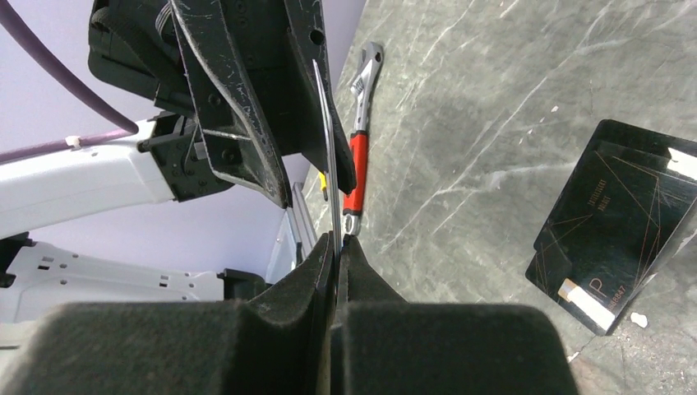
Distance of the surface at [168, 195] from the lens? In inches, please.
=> 11.5 inches.
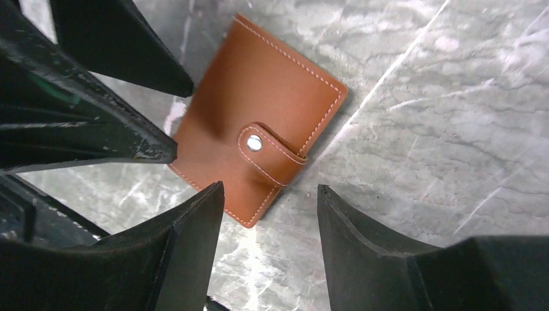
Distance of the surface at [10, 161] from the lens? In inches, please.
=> 4.5 inches.
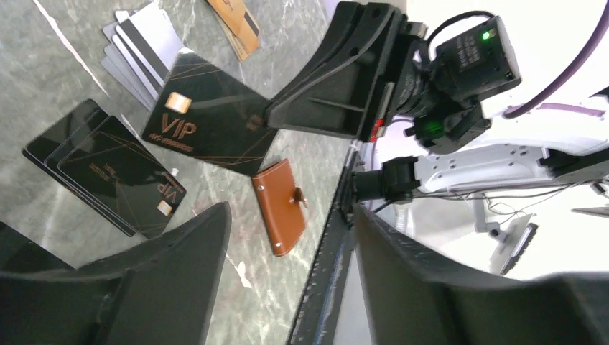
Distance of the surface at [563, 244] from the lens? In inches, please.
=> 44.1 inches.
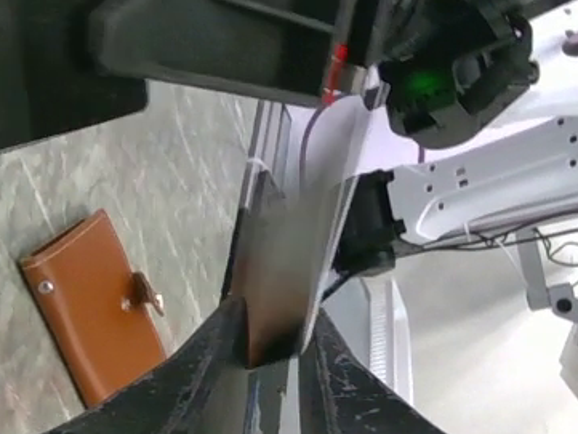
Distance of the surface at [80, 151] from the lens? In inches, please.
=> 16.5 inches.
